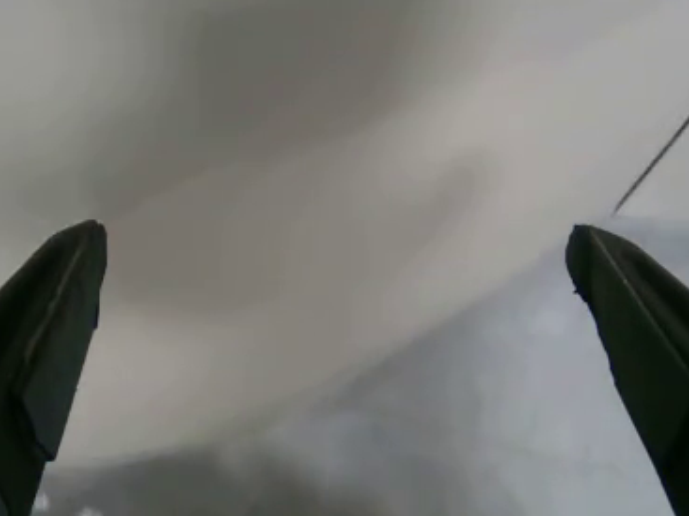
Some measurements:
Q: How far away from the viewer does point <654, 96> sit? Tell me briefly.
A: It's 14.5 in away.
Q: Not the pixel distance, the real one: how far is point <688, 128> from point <673, 126>? Tell me briefly.
A: Around 0.4 in, point to point.
Q: Give me the range from the camera to point <688, 128>. Tell me briefly.
A: It's about 15.7 in away.
Q: At what distance from the camera does point <198, 460> appear? Tell me briefly.
A: The depth is 27.7 in.
Q: Give the range difference of point <412, 428> relative to point <673, 126>. Tell me briefly.
A: Just about 10.6 in.
Q: Point <597, 460> is how far from the camera? Tell me briefly.
A: The camera is 24.7 in from point <597, 460>.
